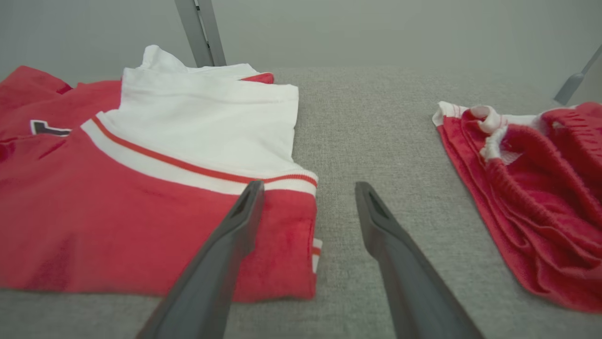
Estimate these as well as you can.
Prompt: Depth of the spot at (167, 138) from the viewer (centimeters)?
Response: I'd estimate 15.5 cm.

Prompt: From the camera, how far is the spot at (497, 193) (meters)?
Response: Looks like 0.129 m.

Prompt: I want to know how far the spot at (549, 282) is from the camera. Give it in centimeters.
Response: I'd estimate 9.5 cm.

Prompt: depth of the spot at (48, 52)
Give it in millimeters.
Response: That's 530 mm.

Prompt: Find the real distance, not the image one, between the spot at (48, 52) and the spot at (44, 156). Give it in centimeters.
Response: ~64.7 cm

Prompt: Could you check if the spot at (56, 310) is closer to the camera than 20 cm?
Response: yes

